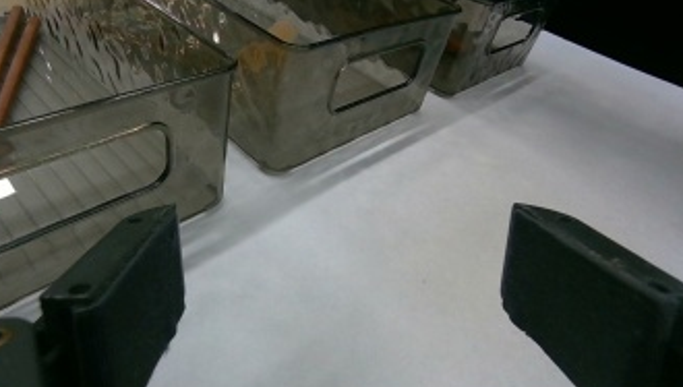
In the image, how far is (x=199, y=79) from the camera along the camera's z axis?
0.166 m

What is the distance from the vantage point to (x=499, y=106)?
0.381 metres

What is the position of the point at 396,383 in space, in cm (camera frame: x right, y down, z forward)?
(2.1, 7.4, 17.5)

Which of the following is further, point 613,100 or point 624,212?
point 613,100

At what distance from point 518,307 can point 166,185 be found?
5.69 inches

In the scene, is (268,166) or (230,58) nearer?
(230,58)

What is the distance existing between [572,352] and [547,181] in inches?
9.69

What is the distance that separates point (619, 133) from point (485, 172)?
0.553ft

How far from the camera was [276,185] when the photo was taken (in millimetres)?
245

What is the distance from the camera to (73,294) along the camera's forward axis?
0.201 feet

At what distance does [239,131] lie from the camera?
252mm

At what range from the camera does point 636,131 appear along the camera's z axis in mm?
399

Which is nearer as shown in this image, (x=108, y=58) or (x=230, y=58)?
(x=230, y=58)

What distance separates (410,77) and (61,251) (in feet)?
0.752

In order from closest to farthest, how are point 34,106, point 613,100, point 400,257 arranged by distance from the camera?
point 400,257
point 34,106
point 613,100

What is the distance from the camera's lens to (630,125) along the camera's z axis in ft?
1.334

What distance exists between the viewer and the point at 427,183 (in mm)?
278

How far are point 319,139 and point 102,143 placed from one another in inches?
5.19

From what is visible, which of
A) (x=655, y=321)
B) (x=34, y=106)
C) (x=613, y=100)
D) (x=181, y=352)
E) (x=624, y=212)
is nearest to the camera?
(x=655, y=321)

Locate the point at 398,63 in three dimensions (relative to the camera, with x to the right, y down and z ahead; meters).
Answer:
(0.042, -0.098, 0.344)

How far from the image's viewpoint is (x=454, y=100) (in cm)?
36.9

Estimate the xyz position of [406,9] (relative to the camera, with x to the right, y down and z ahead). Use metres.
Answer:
(0.045, -0.130, 0.321)

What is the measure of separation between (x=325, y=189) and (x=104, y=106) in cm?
13.4
